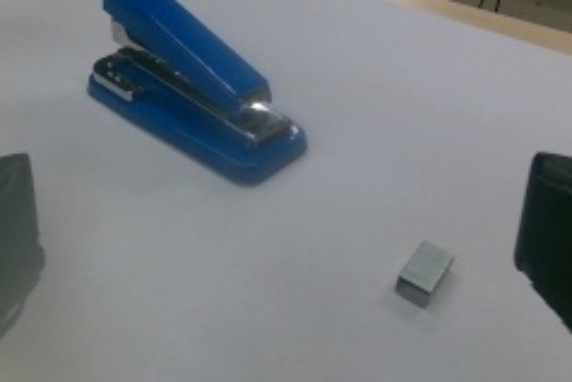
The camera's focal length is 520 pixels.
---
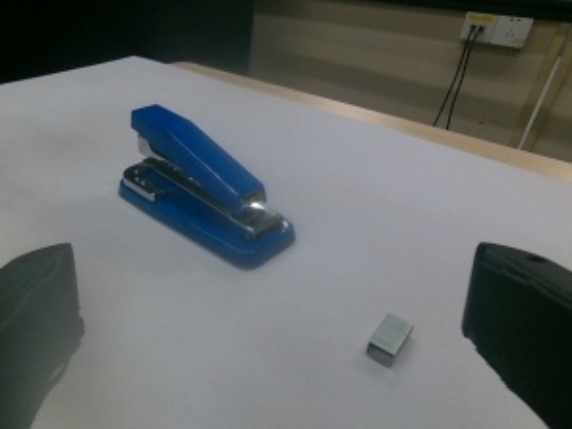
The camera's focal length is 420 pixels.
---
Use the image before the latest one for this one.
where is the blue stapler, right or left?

left

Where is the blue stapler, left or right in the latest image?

left

